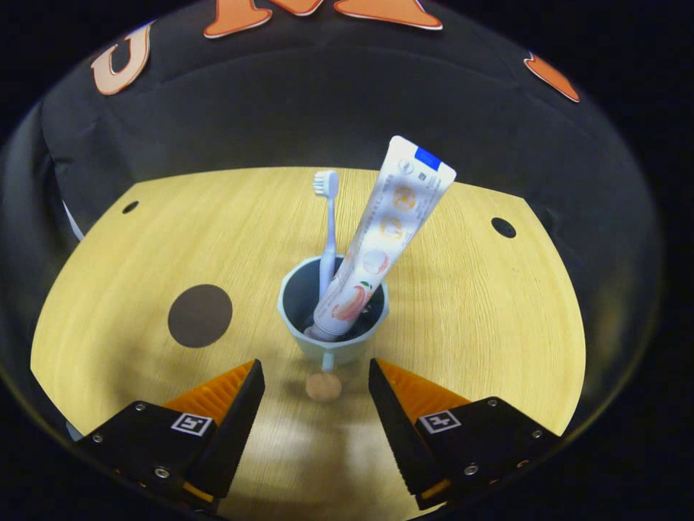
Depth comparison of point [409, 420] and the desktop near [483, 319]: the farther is the desktop near [483, 319].
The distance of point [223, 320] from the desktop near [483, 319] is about 32.3 cm.
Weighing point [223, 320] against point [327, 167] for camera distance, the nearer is point [223, 320].
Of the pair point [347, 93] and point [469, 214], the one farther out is point [469, 214].
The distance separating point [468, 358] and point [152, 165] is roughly 78.3 cm.
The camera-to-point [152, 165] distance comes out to 39.5 cm.
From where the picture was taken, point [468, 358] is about 22.1 cm away.
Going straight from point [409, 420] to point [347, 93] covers 43.4 cm.
